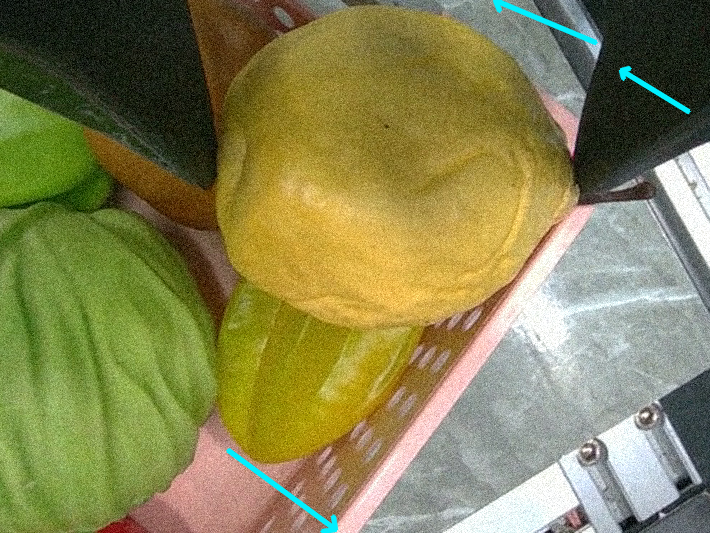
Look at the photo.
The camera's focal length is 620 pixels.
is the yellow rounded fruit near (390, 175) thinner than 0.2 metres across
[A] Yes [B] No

[A] Yes

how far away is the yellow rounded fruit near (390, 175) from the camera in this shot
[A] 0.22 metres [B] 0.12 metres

[B] 0.12 metres

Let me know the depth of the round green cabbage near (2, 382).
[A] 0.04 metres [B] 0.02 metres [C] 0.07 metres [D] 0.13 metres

[D] 0.13 metres

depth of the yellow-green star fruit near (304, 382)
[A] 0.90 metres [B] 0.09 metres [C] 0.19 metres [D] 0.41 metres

[C] 0.19 metres

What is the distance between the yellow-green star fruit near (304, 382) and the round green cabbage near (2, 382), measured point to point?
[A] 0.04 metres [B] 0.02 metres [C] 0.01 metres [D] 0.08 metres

[D] 0.08 metres

